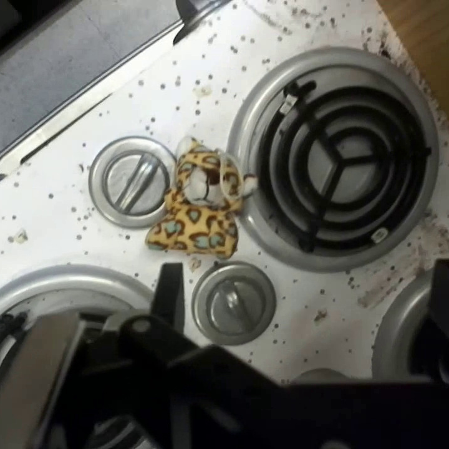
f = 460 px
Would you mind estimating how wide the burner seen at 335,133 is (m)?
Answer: 0.11 m.
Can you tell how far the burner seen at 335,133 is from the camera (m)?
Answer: 0.27 m.
